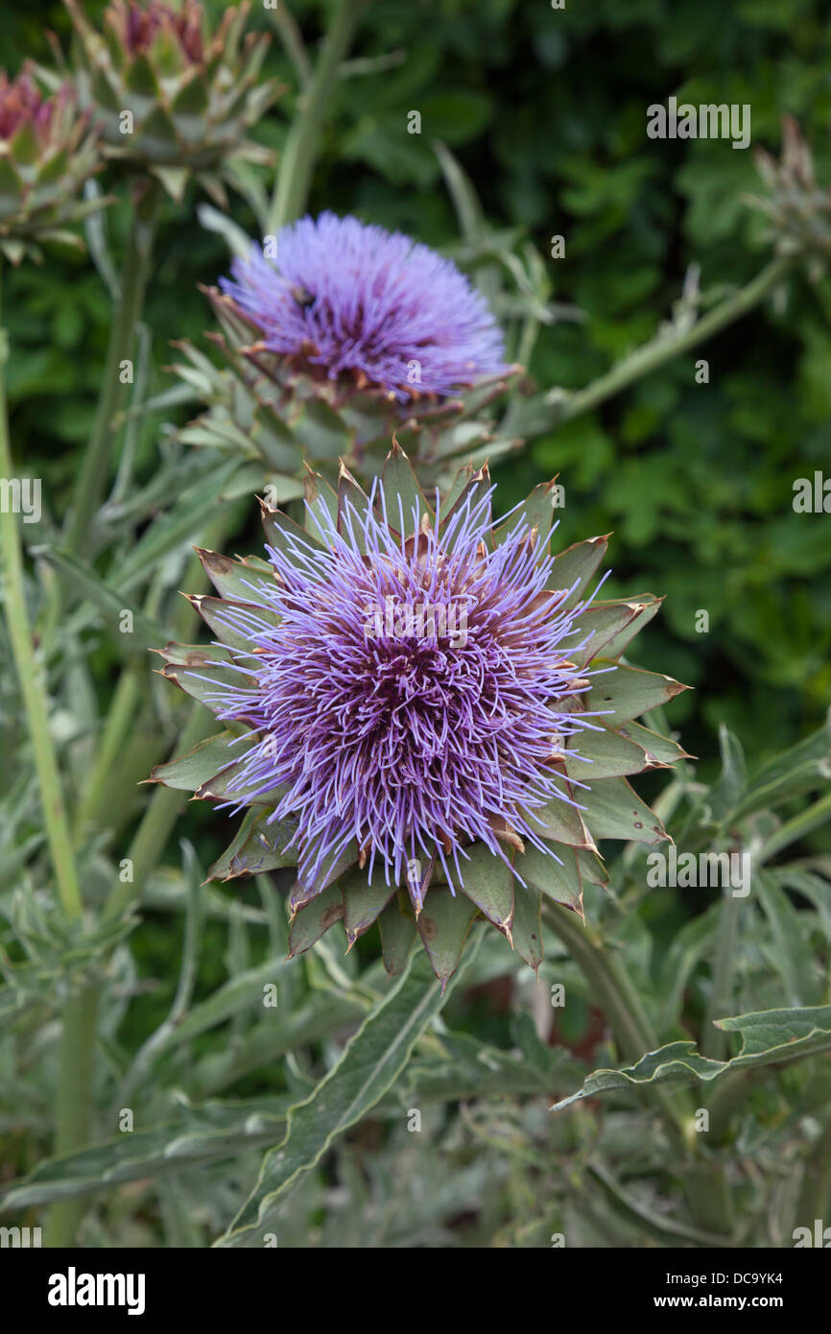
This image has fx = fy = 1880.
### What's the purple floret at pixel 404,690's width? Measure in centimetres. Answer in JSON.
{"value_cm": 9.2}

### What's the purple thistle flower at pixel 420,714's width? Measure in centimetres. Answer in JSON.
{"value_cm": 12.4}

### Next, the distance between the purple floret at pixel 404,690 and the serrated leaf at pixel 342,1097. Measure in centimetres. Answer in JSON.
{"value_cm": 10.5}

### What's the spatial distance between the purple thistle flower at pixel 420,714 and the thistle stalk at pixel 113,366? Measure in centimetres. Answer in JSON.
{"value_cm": 23.0}

